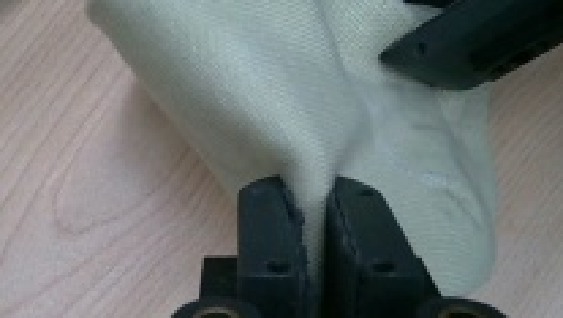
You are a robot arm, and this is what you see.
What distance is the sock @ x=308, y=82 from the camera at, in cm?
10cm
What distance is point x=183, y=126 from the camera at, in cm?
11cm
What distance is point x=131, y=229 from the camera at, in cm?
14cm
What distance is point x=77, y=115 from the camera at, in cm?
15cm
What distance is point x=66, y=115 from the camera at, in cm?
15cm
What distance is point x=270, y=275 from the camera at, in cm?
7cm
